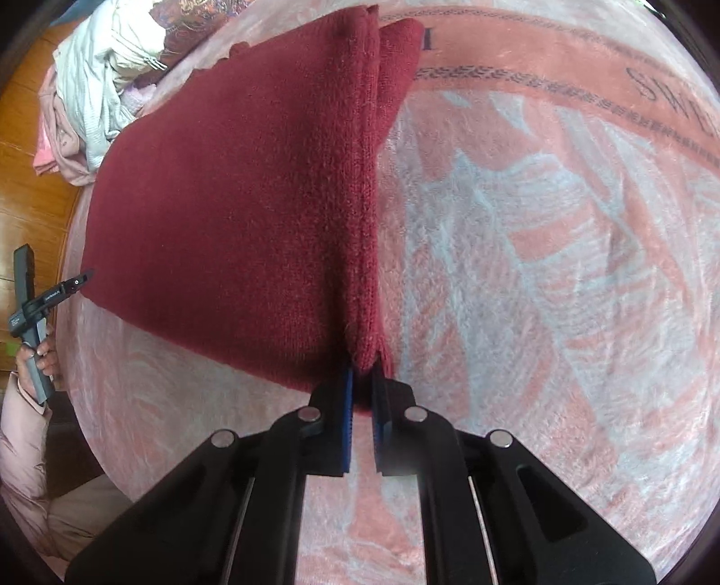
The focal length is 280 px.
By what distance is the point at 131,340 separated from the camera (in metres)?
0.203

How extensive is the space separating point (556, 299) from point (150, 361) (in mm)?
286

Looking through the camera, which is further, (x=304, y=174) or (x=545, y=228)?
(x=304, y=174)

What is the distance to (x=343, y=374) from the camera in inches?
4.04

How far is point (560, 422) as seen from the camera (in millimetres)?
88

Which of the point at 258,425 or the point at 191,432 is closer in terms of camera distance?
the point at 258,425

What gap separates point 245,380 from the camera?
0.468 feet

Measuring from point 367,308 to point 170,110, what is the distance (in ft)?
1.082

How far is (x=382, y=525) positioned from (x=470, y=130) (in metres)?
0.208

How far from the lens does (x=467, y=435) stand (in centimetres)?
7.0

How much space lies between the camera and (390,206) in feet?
0.414

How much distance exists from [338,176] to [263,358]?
0.098 m

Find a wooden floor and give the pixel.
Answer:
[27,189]

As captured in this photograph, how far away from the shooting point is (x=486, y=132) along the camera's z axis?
0.372 ft

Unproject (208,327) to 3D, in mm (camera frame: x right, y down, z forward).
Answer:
(-89, 19, 144)

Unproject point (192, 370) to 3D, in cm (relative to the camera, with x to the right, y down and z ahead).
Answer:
(-11.7, 5.2, 16.2)

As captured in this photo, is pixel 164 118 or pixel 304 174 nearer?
pixel 304 174

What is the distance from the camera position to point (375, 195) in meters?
0.124
